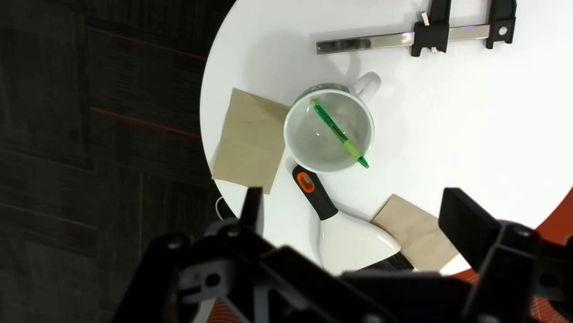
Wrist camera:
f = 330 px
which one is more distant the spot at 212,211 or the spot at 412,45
The spot at 212,211.

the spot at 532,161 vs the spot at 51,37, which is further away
The spot at 51,37.

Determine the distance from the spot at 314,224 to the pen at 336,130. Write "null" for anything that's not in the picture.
221 millimetres.

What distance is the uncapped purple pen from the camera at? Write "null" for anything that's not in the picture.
null

